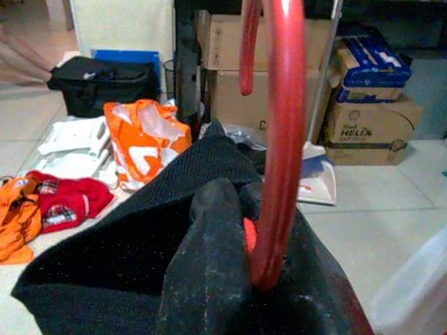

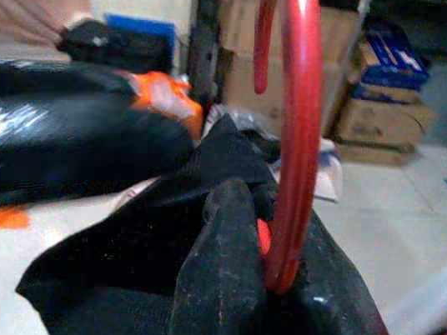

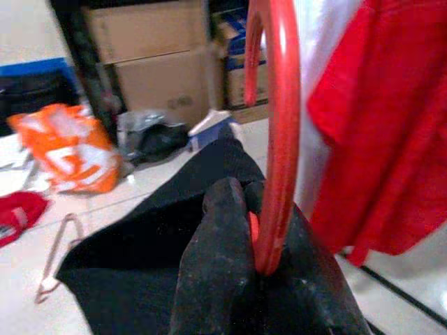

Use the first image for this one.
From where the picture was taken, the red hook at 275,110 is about 2.1 inches away.
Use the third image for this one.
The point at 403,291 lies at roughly 28.9 inches from the camera.
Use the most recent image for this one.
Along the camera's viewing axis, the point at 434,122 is 14.8 inches out.
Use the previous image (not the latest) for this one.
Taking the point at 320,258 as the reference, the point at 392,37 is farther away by 44.6 inches.
